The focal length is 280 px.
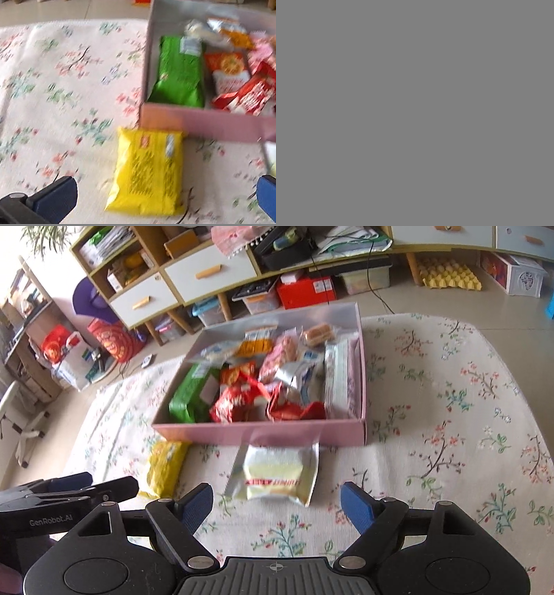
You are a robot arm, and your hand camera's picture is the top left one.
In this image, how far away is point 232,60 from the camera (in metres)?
0.303

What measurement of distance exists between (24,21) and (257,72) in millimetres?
958

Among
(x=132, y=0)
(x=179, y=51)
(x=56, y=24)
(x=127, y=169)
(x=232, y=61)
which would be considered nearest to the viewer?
(x=127, y=169)

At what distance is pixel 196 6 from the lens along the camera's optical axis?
0.358 meters

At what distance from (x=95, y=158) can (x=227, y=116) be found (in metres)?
0.125

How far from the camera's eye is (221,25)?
0.335 metres

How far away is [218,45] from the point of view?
0.949ft

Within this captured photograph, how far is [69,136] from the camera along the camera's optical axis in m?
0.264

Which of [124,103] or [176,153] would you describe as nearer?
[176,153]

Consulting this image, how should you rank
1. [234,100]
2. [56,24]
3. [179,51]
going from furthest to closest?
1. [56,24]
2. [179,51]
3. [234,100]

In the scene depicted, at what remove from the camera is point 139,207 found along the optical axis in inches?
8.21

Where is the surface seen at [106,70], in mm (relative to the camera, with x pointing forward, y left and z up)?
(323, 38, 49)

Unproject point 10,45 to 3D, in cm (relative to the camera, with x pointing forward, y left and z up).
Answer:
(35.0, 17.9, 9.1)

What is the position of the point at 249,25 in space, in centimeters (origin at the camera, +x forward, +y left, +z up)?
(36.7, -16.0, 12.8)

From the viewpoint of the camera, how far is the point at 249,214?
21.9 centimetres

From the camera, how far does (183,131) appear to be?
0.255 metres

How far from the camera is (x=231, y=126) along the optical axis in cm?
24.6

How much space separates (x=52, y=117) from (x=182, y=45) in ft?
0.508

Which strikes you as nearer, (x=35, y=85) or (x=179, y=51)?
(x=179, y=51)

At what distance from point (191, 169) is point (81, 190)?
0.331 feet

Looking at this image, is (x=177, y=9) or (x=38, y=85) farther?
(x=177, y=9)

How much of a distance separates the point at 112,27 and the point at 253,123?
0.237 m

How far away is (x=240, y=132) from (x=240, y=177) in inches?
1.70
